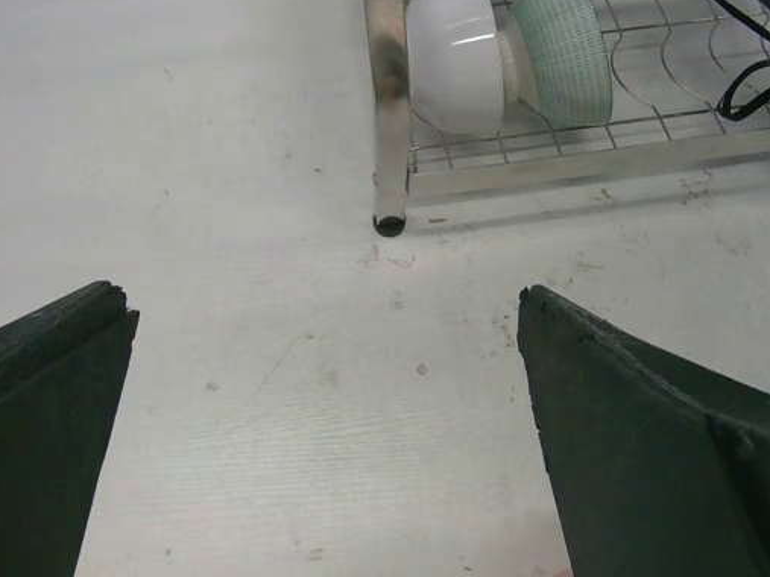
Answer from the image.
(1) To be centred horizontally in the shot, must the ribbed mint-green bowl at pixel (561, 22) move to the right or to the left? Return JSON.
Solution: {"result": "left"}
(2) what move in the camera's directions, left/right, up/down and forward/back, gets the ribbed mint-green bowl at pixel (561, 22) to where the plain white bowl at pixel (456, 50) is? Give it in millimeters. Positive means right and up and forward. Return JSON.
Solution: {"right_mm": -64, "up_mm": -19, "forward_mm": -5}
